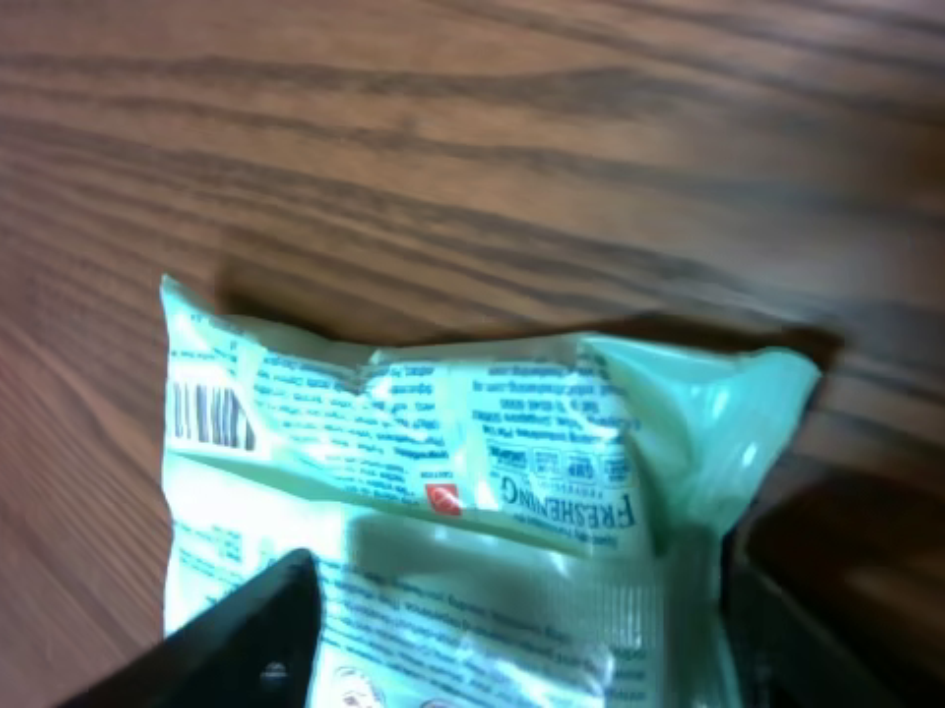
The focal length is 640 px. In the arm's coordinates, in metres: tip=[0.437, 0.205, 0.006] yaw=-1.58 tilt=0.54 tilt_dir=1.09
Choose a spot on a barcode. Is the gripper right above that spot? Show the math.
Barcode: pixel (207, 413)
Going straight down, the gripper lands at: (522, 585)
Error right in the picture ≈ -0.074 m
Error up in the picture ≈ 0.015 m
Picture right, in the arm's axes = (cos(yaw), sin(yaw)) = (cos(-1.58), sin(-1.58)) = (-0.009, -1.000)
Picture up, in the arm's axes = (-sin(yaw), cos(yaw)) = (1.000, -0.009)
Move = error right · picture right + error up · picture up = -0.074 · (-0.009, -1.000) + 0.015 · (1.000, -0.009) = (0.016, 0.074) m
Goal = tip + move = (0.437, 0.205) + (0.016, 0.074) = (0.453, 0.279) m
Length of the move = √(0.016² + 0.074²) = 0.076 m
Lined up (within 0.02 m)? 0.076 ≥ 0.02, so no
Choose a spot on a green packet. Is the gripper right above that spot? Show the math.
Green packet: pixel (510, 482)
Going straight down, the gripper lands at: (522, 585)
Error right in the picture ≈ -0.002 m
Error up in the picture ≈ 0.016 m
Picture right, in the arm's axes = (cos(yaw), sin(yaw)) = (cos(-1.58), sin(-1.58)) = (-0.009, -1.000)
Picture up, in the arm's axes = (-sin(yaw), cos(yaw)) = (1.000, -0.009)
Move = error right · picture right + error up · picture up = -0.002 · (-0.009, -1.000) + 0.016 · (1.000, -0.009) = (0.016, 0.002) m
Goal = tip + move = (0.437, 0.205) + (0.016, 0.002) = (0.453, 0.207) m
Length of the move = √(0.016² + 0.002²) = 0.016 m
Lined up (within 0.02 m)? 0.016 < 0.02, so yes
